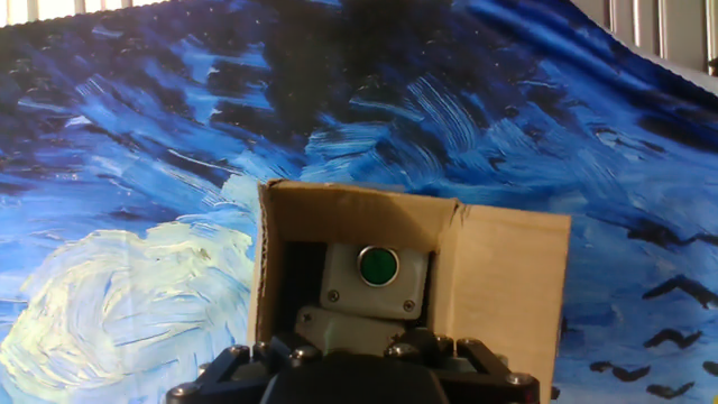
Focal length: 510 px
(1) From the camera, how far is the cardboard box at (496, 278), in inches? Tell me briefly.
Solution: Estimated at 10.9 inches.
